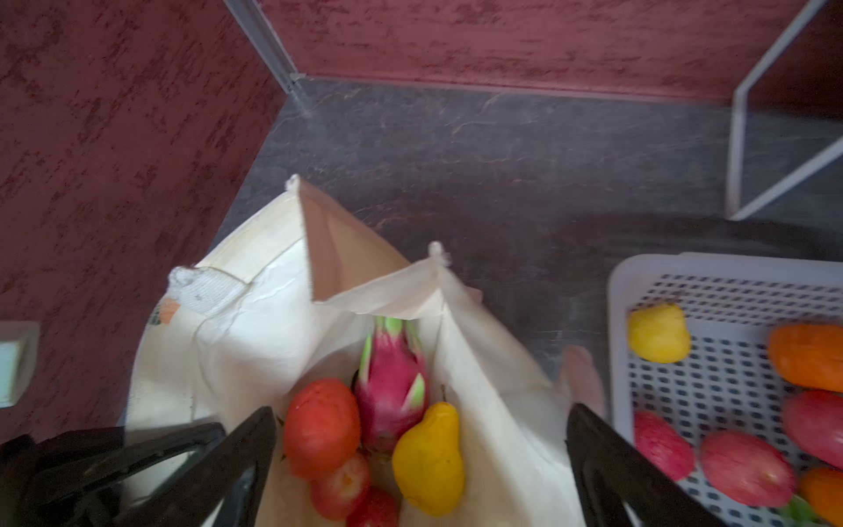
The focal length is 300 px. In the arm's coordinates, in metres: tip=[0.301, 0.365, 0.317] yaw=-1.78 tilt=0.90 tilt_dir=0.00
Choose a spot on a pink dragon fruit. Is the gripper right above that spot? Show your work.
Pink dragon fruit: at (390, 390)
Where the gripper would land: (469, 402)
Error right in the image ≈ -0.075 m
Error up in the image ≈ 0.011 m
Image right, in the arm's axes = (cos(yaw), sin(yaw)) = (cos(-1.78), sin(-1.78)) = (-0.208, -0.978)
Image up, in the arm's axes = (-sin(yaw), cos(yaw)) = (0.978, -0.208)
Move = error right · image right + error up · image up = -0.075 · (-0.208, -0.978) + 0.011 · (0.978, -0.208) = (0.026, 0.071) m
Goal = tip + move = (0.301, 0.365) + (0.026, 0.071) = (0.327, 0.436) m
Distance to move = √(0.026² + 0.071²) = 0.076 m
Lined up (within 0.02 m)? 0.076 ≥ 0.02, so no
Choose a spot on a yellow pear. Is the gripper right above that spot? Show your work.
Yellow pear: at (428, 471)
Where the gripper would land: (469, 402)
Error right in the image ≈ -0.035 m
Error up in the image ≈ -0.050 m
Image right, in the arm's axes = (cos(yaw), sin(yaw)) = (cos(-1.78), sin(-1.78)) = (-0.208, -0.978)
Image up, in the arm's axes = (-sin(yaw), cos(yaw)) = (0.978, -0.208)
Move = error right · image right + error up · image up = -0.035 · (-0.208, -0.978) + (-0.050) · (0.978, -0.208) = (-0.042, 0.045) m
Goal = tip + move = (0.301, 0.365) + (-0.042, 0.045) = (0.259, 0.410) m
Distance to move = √((-0.042)² + 0.045²) = 0.062 m
Lined up (within 0.02 m)? 0.062 ≥ 0.02, so no
